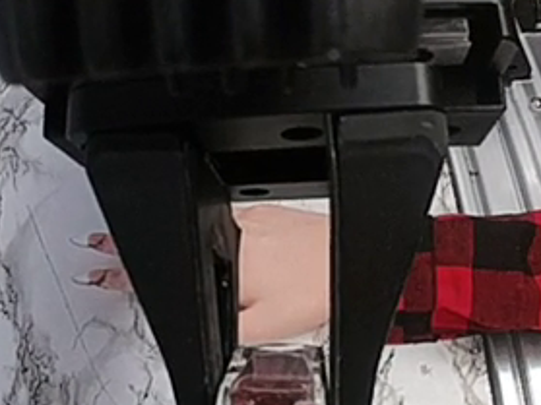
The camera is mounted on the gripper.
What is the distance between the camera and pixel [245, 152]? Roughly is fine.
14 centimetres.
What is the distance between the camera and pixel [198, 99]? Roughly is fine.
12 centimetres.
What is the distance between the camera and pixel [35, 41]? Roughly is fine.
5 centimetres.
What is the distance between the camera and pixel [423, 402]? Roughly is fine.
34 centimetres.
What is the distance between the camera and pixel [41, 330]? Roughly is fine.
39 centimetres.
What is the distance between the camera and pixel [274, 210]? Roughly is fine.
40 centimetres.
